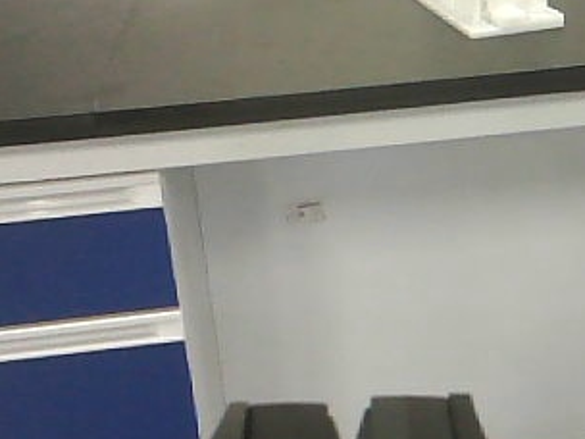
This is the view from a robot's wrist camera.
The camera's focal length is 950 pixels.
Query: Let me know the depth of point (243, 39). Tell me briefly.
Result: I'd estimate 1.02 m.
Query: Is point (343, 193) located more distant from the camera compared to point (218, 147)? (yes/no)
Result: yes
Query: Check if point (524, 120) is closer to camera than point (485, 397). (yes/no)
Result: yes
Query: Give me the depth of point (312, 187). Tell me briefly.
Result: Point (312, 187) sits about 1.29 m away.
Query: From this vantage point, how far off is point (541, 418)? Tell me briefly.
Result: That's 1.47 m.
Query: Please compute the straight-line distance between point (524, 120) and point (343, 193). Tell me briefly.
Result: My estimate is 0.46 m.
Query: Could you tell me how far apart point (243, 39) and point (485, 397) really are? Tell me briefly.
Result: roughly 0.72 m
